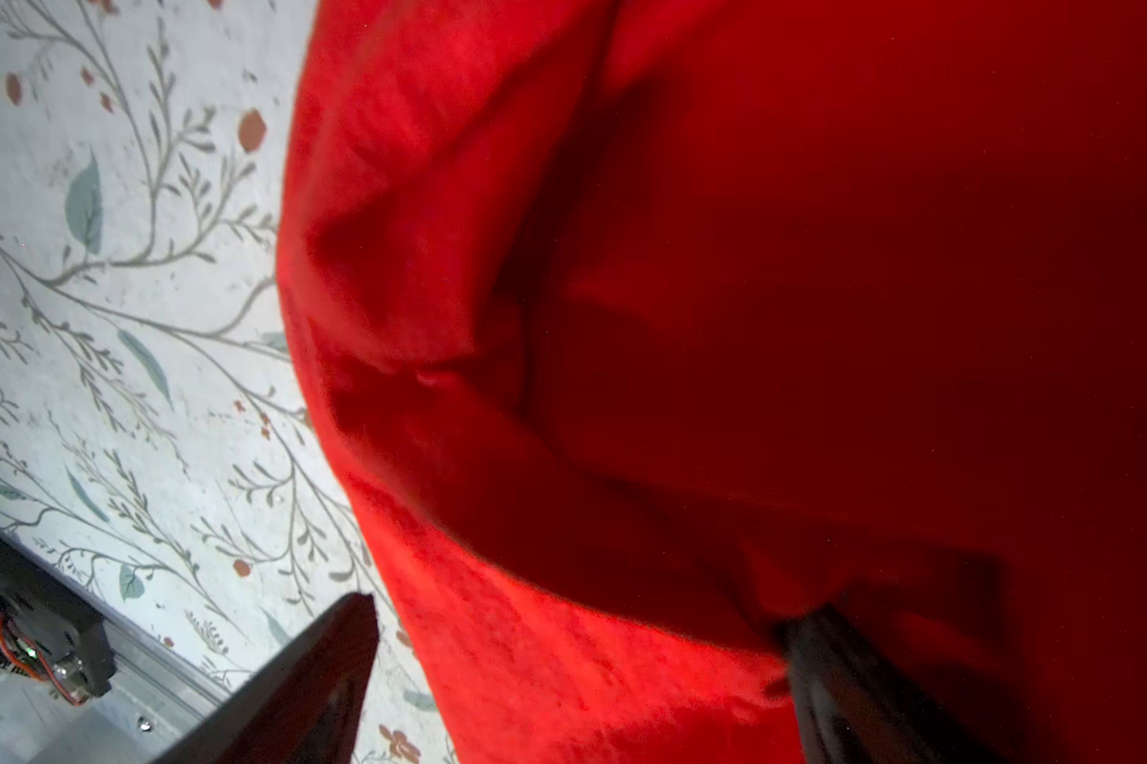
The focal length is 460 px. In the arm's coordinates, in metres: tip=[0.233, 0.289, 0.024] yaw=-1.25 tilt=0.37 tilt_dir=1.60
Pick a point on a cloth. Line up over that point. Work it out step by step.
Cloth: pixel (956, 174)
Going straight down, the gripper lands at: (601, 564)
Gap right in the picture ≈ 0.050 m
Gap up in the picture ≈ 0.079 m
Picture right, in the arm's axes = (cos(yaw), sin(yaw)) = (cos(-1.25), sin(-1.25)) = (0.315, -0.949)
Picture up, in the arm's axes = (-sin(yaw), cos(yaw)) = (0.949, 0.315)
Move = gap right · picture right + gap up · picture up = 0.050 · (0.315, -0.949) + 0.079 · (0.949, 0.315) = (0.091, -0.023) m
Goal = tip + move = (0.233, 0.289) + (0.091, -0.023) = (0.324, 0.266) m
Length of the move = √(0.091² + (-0.023)²) = 0.094 m
Lined up before moving (within 0.02 m)? 0.094 ≥ 0.02, so no
